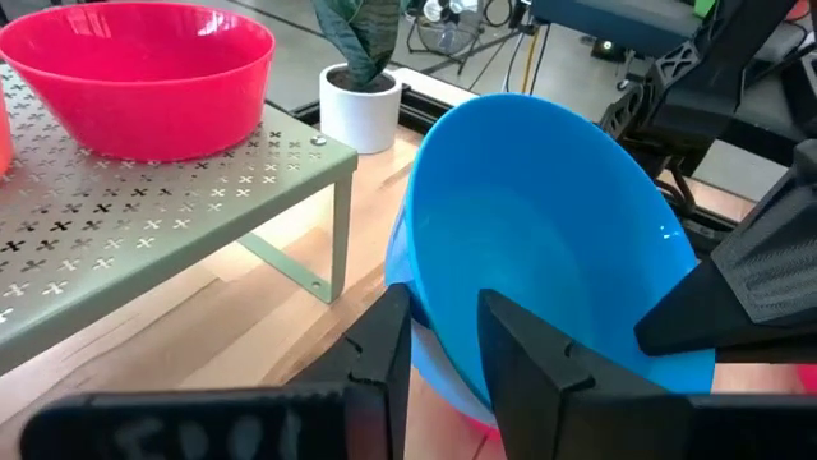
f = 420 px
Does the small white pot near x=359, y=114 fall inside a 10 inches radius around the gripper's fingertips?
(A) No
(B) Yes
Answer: A
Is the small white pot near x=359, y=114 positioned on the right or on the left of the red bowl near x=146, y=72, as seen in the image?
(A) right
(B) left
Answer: A
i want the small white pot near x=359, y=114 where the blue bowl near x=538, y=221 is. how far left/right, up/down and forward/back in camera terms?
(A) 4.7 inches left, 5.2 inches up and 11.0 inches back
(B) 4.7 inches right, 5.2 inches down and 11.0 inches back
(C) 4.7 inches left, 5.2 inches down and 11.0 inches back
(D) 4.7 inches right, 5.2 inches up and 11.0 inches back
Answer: B
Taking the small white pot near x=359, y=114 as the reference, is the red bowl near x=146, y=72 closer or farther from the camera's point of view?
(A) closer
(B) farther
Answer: A
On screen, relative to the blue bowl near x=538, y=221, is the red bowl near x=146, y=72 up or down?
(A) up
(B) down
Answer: A
